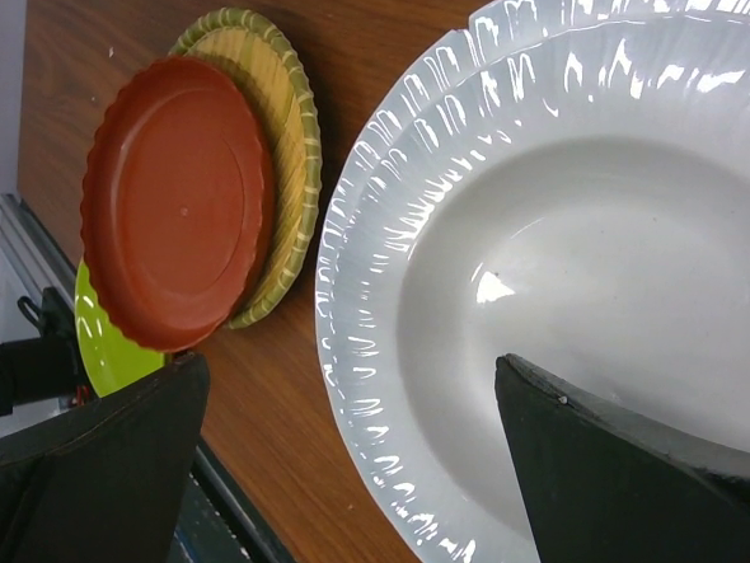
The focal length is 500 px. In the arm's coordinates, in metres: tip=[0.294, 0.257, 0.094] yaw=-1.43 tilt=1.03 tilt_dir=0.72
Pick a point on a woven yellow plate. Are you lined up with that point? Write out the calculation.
Woven yellow plate: at (234, 38)
Spot straight below the gripper: (448, 342)
Error right in the image ≈ -0.135 m
Error up in the image ≈ 0.152 m
Image right, in the arm's axes = (cos(yaw), sin(yaw)) = (cos(-1.43), sin(-1.43)) = (0.140, -0.990)
Image up, in the arm's axes = (-sin(yaw), cos(yaw)) = (0.990, 0.140)
Move = error right · image right + error up · image up = -0.135 · (0.140, -0.990) + 0.152 · (0.990, 0.140) = (0.132, 0.155) m
New position = tip + move = (0.294, 0.257) + (0.132, 0.155) = (0.426, 0.412) m
Length of the move = √(0.132² + 0.155²) = 0.204 m
Lined up (within 0.02 m)? 0.204 ≥ 0.02, so no
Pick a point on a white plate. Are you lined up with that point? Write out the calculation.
White plate: at (553, 216)
Spot straight below the gripper: (448, 342)
Error right in the image ≈ 0.038 m
Error up in the image ≈ 0.045 m
Image right, in the arm's axes = (cos(yaw), sin(yaw)) = (cos(-1.43), sin(-1.43)) = (0.140, -0.990)
Image up, in the arm's axes = (-sin(yaw), cos(yaw)) = (0.990, 0.140)
Move = error right · image right + error up · image up = 0.038 · (0.140, -0.990) + 0.045 · (0.990, 0.140) = (0.050, -0.031) m
New position = tip + move = (0.294, 0.257) + (0.050, -0.031) = (0.344, 0.226) m
Length of the move = √(0.050² + (-0.031)²) = 0.059 m
Lined up (within 0.02 m)? 0.059 ≥ 0.02, so no
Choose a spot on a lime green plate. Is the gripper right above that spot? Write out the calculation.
Lime green plate: at (116, 360)
Spot straight below the gripper: (448, 342)
Error right in the image ≈ -0.330 m
Error up in the image ≈ -0.051 m
Image right, in the arm's axes = (cos(yaw), sin(yaw)) = (cos(-1.43), sin(-1.43)) = (0.140, -0.990)
Image up, in the arm's axes = (-sin(yaw), cos(yaw)) = (0.990, 0.140)
Move = error right · image right + error up · image up = -0.330 · (0.140, -0.990) + (-0.051) · (0.990, 0.140) = (-0.097, 0.320) m
New position = tip + move = (0.294, 0.257) + (-0.097, 0.320) = (0.197, 0.577) m
Length of the move = √((-0.097)² + 0.320²) = 0.334 m
Lined up (within 0.02 m)? 0.334 ≥ 0.02, so no
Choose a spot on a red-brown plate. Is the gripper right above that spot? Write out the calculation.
Red-brown plate: at (178, 203)
Spot straight below the gripper: (448, 342)
Error right in the image ≈ -0.198 m
Error up in the image ≈ 0.069 m
Image right, in the arm's axes = (cos(yaw), sin(yaw)) = (cos(-1.43), sin(-1.43)) = (0.140, -0.990)
Image up, in the arm's axes = (-sin(yaw), cos(yaw)) = (0.990, 0.140)
Move = error right · image right + error up · image up = -0.198 · (0.140, -0.990) + 0.069 · (0.990, 0.140) = (0.041, 0.206) m
New position = tip + move = (0.294, 0.257) + (0.041, 0.206) = (0.335, 0.463) m
Length of the move = √(0.041² + 0.206²) = 0.210 m
Lined up (within 0.02 m)? 0.210 ≥ 0.02, so no
